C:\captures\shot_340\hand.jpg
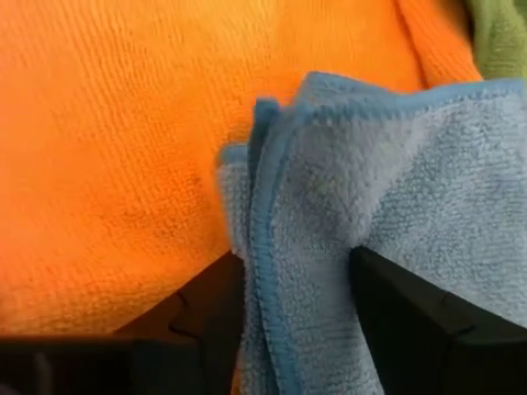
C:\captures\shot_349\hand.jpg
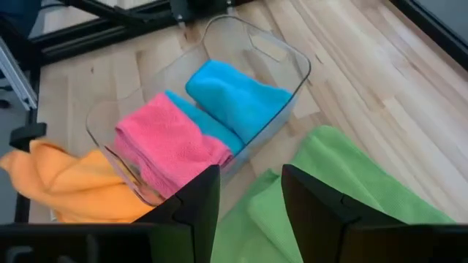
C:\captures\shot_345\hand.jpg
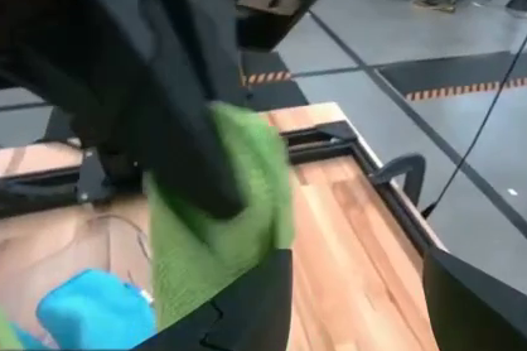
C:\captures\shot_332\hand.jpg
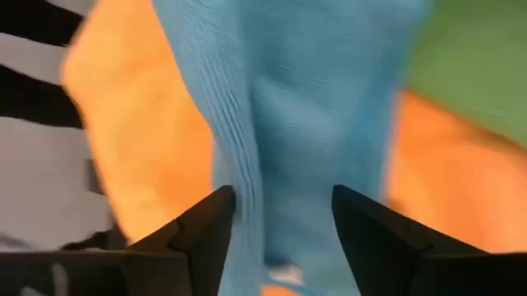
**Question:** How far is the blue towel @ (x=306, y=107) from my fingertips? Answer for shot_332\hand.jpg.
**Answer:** Around 5.5 centimeters

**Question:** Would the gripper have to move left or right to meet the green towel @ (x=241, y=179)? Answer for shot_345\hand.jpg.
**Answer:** Left

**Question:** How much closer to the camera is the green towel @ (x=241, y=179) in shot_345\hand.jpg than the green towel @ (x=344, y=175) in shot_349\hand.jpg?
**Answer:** 21.4 centimeters

